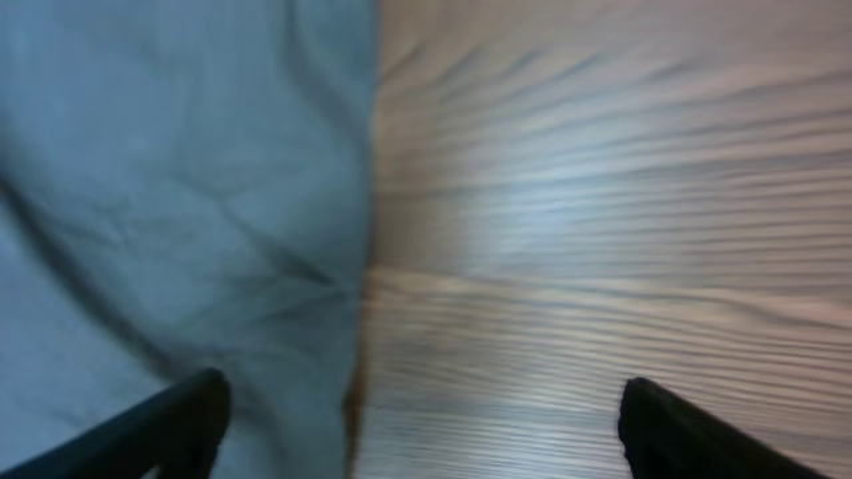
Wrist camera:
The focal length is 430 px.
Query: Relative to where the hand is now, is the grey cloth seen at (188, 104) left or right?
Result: Left, judging by the image.
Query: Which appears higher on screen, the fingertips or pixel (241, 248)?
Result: Pixel (241, 248) is higher in the picture.
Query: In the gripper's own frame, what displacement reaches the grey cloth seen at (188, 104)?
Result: It's 0.108 m left, 0.042 m up and 0.131 m forward in the gripper's frame.
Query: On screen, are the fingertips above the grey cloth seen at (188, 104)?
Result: No.
